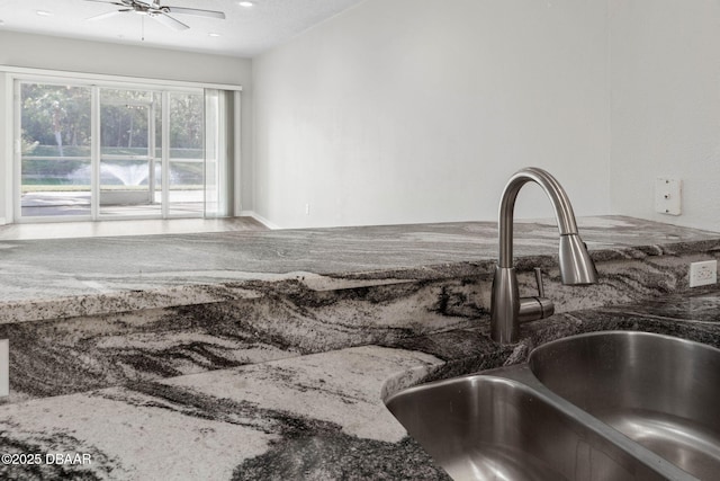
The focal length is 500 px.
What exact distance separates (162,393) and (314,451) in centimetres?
26

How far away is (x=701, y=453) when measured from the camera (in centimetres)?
95

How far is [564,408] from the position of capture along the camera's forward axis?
2.45ft

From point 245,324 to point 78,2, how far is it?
561 centimetres

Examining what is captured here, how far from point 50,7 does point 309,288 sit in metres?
6.05

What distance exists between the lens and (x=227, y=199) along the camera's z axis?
25.8ft

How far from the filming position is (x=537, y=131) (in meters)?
2.40

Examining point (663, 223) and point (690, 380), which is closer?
point (690, 380)

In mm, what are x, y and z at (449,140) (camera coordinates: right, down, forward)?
(566, -633, 3166)

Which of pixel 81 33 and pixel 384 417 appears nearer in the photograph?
pixel 384 417

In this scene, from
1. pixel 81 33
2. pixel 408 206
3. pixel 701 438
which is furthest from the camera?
pixel 81 33

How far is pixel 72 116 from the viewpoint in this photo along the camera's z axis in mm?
6996

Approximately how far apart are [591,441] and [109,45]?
7980 millimetres

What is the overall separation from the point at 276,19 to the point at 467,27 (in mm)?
3087

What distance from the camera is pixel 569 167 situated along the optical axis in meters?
2.13

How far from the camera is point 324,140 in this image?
523cm

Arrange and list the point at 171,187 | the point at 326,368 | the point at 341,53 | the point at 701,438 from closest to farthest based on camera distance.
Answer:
the point at 326,368 → the point at 701,438 → the point at 341,53 → the point at 171,187

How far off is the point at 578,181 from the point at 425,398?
157 cm

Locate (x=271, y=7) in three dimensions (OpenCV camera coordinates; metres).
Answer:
(-0.87, -2.29, 4.93)

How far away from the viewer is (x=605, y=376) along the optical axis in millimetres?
1055

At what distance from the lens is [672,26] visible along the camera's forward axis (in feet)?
5.24

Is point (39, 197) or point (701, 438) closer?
point (701, 438)

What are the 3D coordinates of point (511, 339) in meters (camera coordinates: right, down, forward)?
(0.27, 0.18, 0.90)
